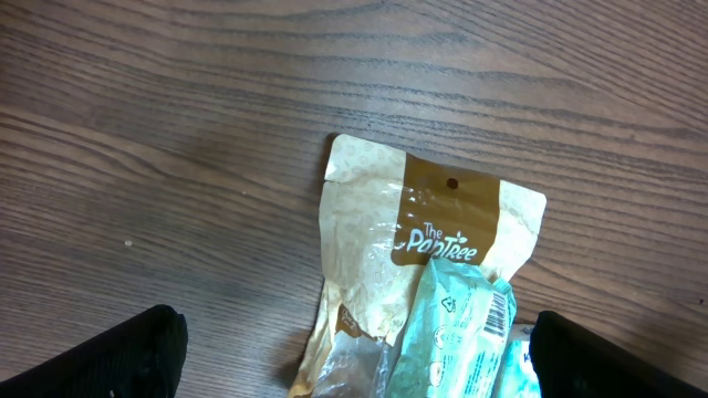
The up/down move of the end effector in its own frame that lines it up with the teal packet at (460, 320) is 76 mm down.
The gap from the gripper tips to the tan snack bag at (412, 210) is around 114 mm.
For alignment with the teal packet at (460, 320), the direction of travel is right.
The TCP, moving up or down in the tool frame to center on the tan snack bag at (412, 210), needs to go 21 mm down.
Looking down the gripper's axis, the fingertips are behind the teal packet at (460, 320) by 80 mm.
